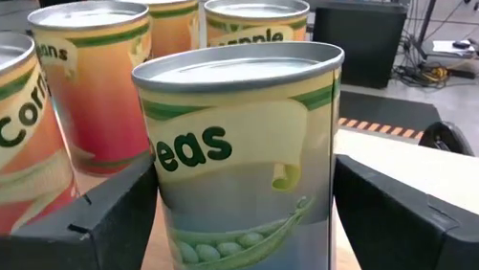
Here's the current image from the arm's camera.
- Suppose the image were accidentally flipped left-to-right. On which side of centre would the others then be, left or right?
- Right.
- Sliding the others straight sideways out of the frame, which way is the shorter trip, left or right?
- Left.
